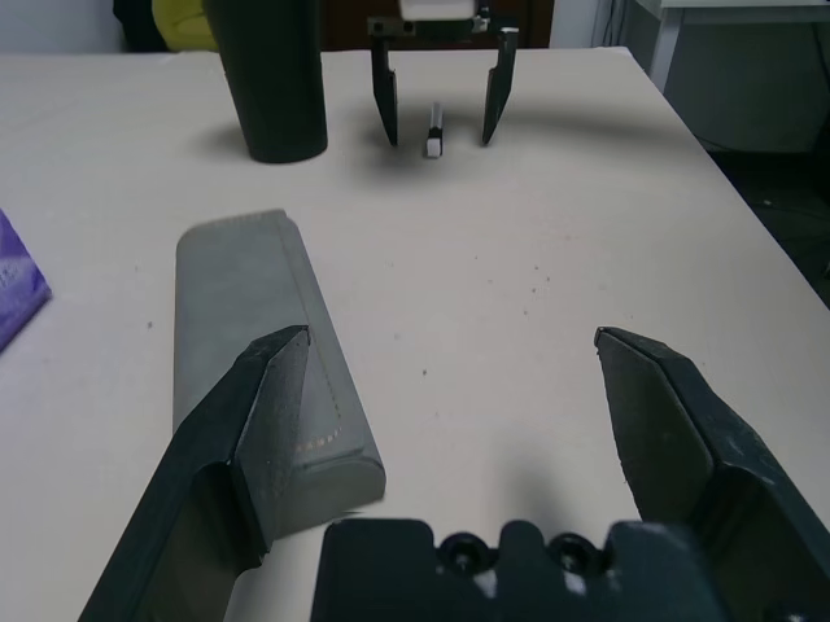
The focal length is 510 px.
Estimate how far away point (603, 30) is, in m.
1.883
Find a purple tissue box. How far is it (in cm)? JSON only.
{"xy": [23, 290], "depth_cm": 22.8}
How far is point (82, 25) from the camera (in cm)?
178.6
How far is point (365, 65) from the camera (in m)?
0.608
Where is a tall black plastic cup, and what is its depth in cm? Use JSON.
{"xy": [266, 38], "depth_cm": 31.6}
